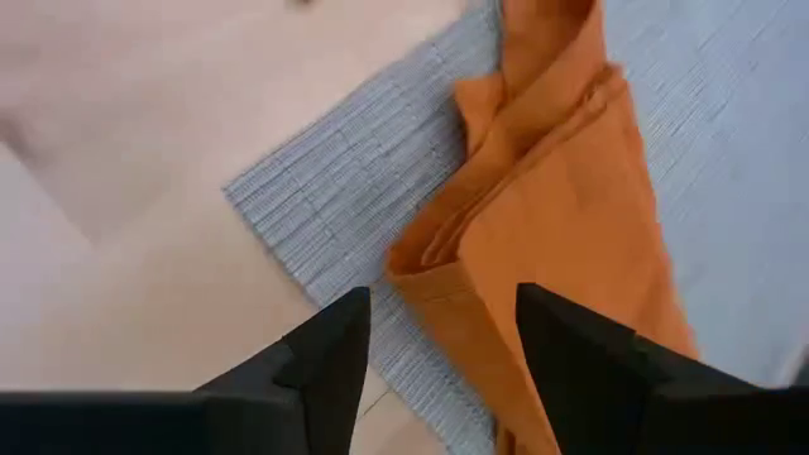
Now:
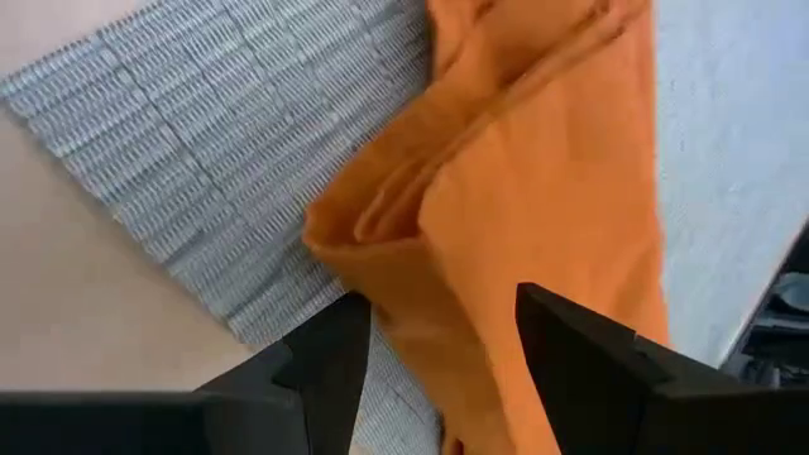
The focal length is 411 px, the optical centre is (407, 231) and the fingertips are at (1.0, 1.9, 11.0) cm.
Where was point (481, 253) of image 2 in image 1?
[509, 274]
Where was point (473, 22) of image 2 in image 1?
[492, 118]
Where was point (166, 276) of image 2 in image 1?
[305, 293]
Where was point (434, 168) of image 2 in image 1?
[471, 216]
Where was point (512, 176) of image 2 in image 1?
[529, 219]
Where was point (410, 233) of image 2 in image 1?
[450, 260]
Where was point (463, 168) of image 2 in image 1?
[489, 215]
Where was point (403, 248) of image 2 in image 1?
[446, 271]
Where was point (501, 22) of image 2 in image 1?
[513, 115]
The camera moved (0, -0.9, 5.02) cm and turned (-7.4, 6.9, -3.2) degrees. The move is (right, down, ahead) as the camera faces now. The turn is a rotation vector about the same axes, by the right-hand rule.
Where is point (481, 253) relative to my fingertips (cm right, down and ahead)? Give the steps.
Match in image 1: (509, 274)
Lens distortion: small
With the camera's turn undone = (509, 274) rotated by (7.4, -6.9, 3.2) degrees = (456, 224)
Disparity in y = 224 − 253 = -29 px
Pixels from centre = 224 − 231 = -7 px
Depth = (focal length × move down − pixels from centre × move ahead) ÷ disparity = (411 × (-0.9) − (-7) × 5.02) ÷ (-29) = (-369.9 − (-35.14)) ÷ (-29) = -334.76 ÷ (-29) = 11.5 cm
Right of the camera = (x − centre x) × depth ÷ focal length = (481 − 407) × 11.5 ÷ 411 = 2.1 cm
Down from the camera = (y − centre y) × depth ÷ focal length = (253 − 231) × 11.5 ÷ 411 = 0.6 cm
From the fingertips = (right, down, depth) − fingertips = (2.1, 0.6, 11.5) − (1.0, 1.9, 11.0) = (1.1, -1.3, 0.5) cm
Between the fingers? maybe
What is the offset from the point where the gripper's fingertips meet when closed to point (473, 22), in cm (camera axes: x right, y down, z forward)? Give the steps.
Match in image 1: (492, 118)
Lens distortion: small
With the camera's turn undone = (492, 118) rotated by (7.4, -6.9, 3.2) degrees = (452, 65)
Disparity in y = 65 − 22 = 43 px
Pixels from centre = 65 − 231 = -166 px
Depth = (focal length × move down − pixels from centre × move ahead) ÷ disparity = (411 × (-0.9) − (-166) × 5.02) ÷ 43 = (-369.9 − (-833.32)) ÷ 43 = 463.42 ÷ 43 = 10.8 cm
Right of the camera = (x − centre x) × depth ÷ focal length = (473 − 407) × 10.8 ÷ 411 = 1.7 cm
Down from the camera = (y − centre y) × depth ÷ focal length = (22 − 231) × 10.8 ÷ 411 = -5.5 cm
From the fingertips = (right, down, depth) − fingertips = (1.7, -5.5, 10.8) − (1.0, 1.9, 11.0) = (0.7, -7.4, -0.2) cm
Between the fingers? no
